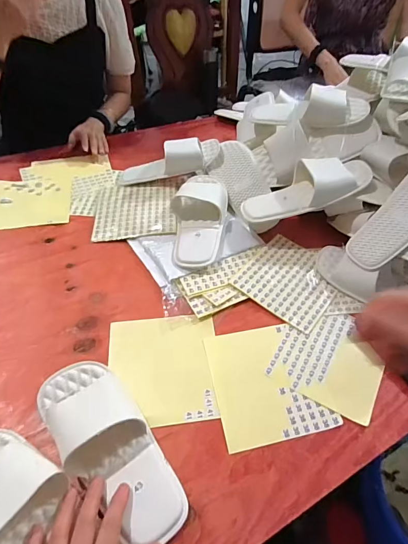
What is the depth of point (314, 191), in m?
0.664
